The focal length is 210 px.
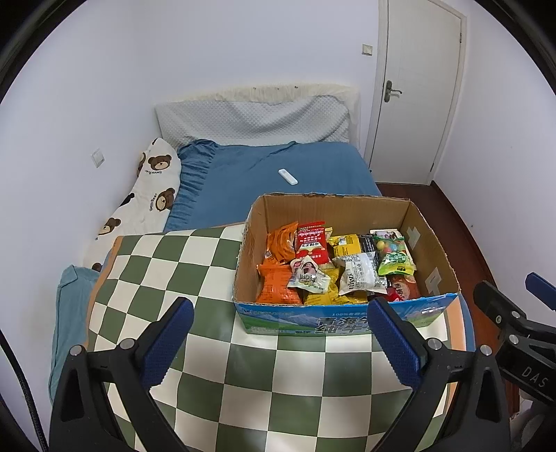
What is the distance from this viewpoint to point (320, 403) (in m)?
0.236

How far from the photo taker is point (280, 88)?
3.844ft

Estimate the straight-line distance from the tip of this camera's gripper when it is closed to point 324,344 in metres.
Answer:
0.221

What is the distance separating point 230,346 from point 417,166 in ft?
7.086

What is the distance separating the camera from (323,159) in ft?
4.159

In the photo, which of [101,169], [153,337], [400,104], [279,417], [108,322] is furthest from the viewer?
[400,104]

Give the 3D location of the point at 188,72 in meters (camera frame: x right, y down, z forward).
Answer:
(-0.600, -1.100, 1.043)

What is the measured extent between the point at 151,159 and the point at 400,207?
4.233ft

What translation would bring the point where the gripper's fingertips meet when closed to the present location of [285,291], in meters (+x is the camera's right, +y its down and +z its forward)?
(0.013, 0.050, 0.184)

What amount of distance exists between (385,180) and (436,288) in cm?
184.8

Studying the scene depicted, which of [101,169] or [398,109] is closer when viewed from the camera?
[101,169]

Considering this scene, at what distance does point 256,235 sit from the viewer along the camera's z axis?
38.7 centimetres

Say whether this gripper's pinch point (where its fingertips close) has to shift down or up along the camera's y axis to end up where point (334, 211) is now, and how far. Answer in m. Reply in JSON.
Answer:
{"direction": "up", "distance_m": 0.083}

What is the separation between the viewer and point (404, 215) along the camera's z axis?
40.5cm

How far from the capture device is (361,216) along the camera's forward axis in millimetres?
420

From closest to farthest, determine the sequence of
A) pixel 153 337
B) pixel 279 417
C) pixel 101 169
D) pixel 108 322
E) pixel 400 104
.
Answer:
pixel 153 337, pixel 279 417, pixel 108 322, pixel 101 169, pixel 400 104

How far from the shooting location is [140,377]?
0.167ft

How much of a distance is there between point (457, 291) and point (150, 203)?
1235 millimetres

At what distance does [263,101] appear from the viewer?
1230mm

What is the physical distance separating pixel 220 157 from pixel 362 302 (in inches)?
50.37

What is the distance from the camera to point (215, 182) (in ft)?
3.804

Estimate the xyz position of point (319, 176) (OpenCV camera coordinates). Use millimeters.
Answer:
(237, -332, 1156)

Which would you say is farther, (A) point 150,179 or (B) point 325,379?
(A) point 150,179

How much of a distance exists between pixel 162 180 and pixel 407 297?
1.226 metres

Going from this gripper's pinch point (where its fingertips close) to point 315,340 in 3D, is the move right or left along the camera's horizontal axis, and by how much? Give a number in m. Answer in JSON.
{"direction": "right", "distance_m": 0.059}

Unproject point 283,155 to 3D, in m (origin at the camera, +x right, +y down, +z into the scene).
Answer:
(0.037, -0.511, 1.308)

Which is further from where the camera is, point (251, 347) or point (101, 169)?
point (101, 169)
